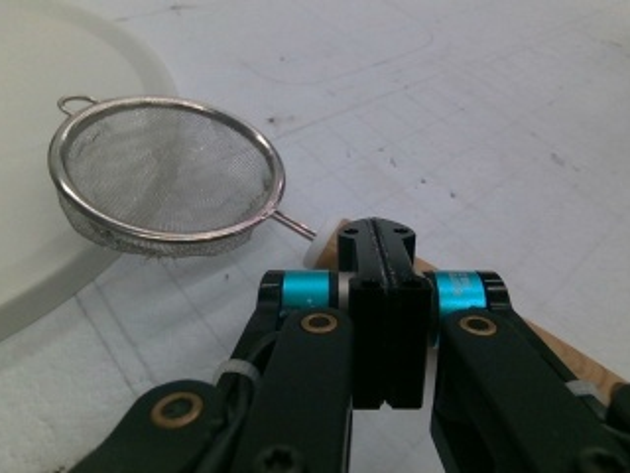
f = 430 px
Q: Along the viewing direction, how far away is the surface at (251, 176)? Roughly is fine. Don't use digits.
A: fourteen centimetres
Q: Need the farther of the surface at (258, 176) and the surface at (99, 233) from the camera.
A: the surface at (258, 176)
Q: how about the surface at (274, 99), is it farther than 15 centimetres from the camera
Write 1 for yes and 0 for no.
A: 1
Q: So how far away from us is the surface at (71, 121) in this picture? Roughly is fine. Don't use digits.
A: twelve centimetres
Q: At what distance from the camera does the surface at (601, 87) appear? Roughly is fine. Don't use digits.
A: twenty-eight centimetres
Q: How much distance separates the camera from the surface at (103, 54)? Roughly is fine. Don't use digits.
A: twenty centimetres
